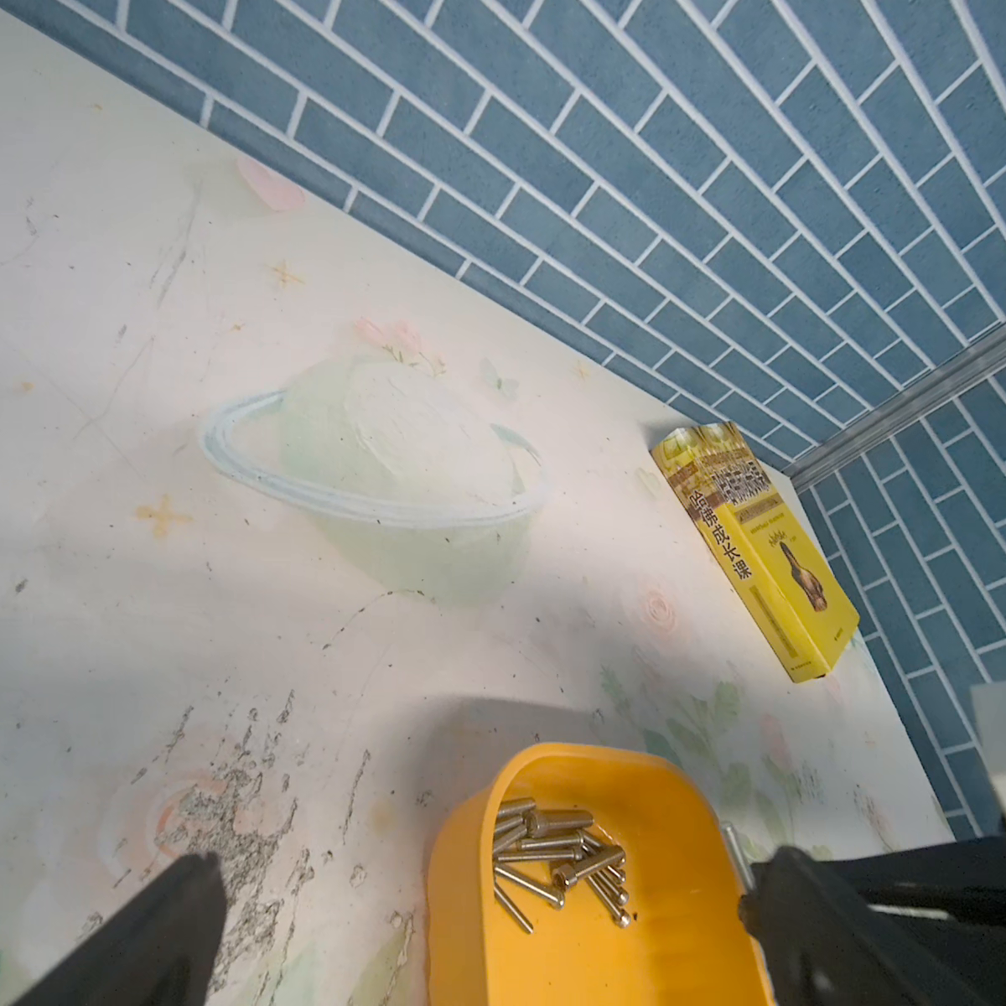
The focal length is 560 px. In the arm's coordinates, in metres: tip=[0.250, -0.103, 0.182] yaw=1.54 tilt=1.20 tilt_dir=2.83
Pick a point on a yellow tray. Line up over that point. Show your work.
Yellow tray: at (687, 955)
Spot straight below the gripper: (207, 932)
Gap right in the picture ~ 0.237 m
Gap up in the picture ~ -0.002 m
Picture right, in the arm's axes = (cos(yaw), sin(yaw)) = (cos(1.54), sin(1.54)) = (0.031, 1.000)
Picture up, in the arm's axes = (-sin(yaw), cos(yaw)) = (-1.000, 0.031)
Move = gap right * picture right + gap up * picture up = 0.237 * (0.031, 1.000) + (-0.002) * (-1.000, 0.031) = (0.009, 0.237) m
New position = tip + move = (0.250, -0.103) + (0.009, 0.237) = (0.259, 0.134) m
Length of the move = sqrt(0.009**2 + 0.237**2) = 0.237 m
Lined up before moving (within 0.02 m)? 0.237 >= 0.02, so no
